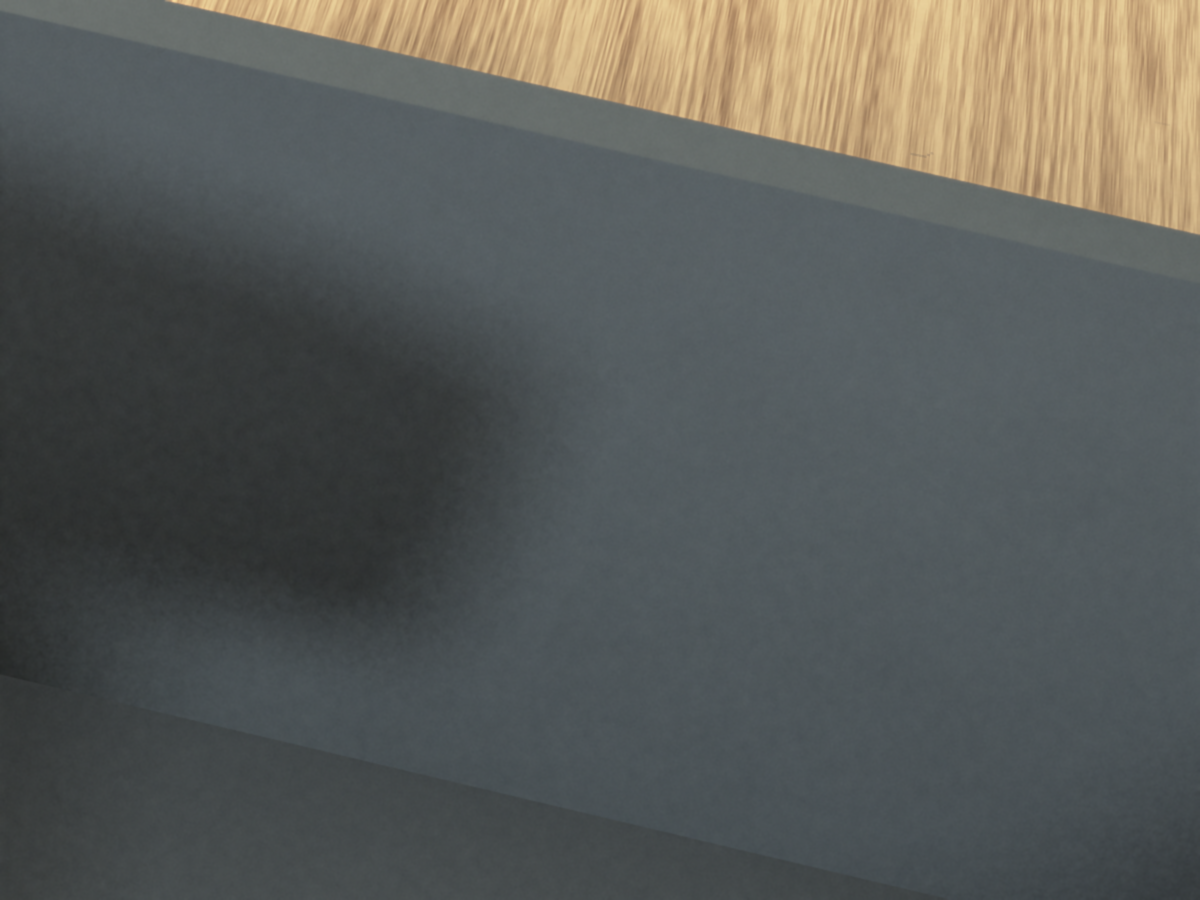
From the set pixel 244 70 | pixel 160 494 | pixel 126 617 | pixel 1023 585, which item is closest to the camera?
pixel 244 70

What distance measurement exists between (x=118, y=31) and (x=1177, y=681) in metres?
0.184

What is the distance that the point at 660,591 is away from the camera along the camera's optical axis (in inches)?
14.95

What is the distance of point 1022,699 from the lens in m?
0.383

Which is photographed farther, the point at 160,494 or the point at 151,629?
the point at 151,629

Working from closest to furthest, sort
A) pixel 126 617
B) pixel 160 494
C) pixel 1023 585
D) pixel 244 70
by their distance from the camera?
1. pixel 244 70
2. pixel 1023 585
3. pixel 160 494
4. pixel 126 617

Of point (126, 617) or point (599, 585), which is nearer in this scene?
point (599, 585)

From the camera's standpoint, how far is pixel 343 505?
0.379 meters

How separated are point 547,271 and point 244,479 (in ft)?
0.251

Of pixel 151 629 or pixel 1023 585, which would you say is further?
pixel 151 629

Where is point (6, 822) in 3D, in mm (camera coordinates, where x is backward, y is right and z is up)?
(-425, -104, -65)

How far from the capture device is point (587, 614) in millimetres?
389

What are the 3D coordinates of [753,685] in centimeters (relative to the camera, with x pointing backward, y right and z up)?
(-39.5, 2.5, -3.8)

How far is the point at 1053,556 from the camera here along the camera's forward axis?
353mm

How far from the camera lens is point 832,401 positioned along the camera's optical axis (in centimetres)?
33.6

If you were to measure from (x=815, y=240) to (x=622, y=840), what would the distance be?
15.9 centimetres

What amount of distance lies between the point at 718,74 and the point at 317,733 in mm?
202

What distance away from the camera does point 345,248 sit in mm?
331

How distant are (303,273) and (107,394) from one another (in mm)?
49

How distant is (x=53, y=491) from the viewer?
392 mm

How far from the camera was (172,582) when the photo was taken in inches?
15.99

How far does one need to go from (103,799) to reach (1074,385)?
0.647ft

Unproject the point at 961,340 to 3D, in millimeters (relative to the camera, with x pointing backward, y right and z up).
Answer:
(-321, 48, 14)
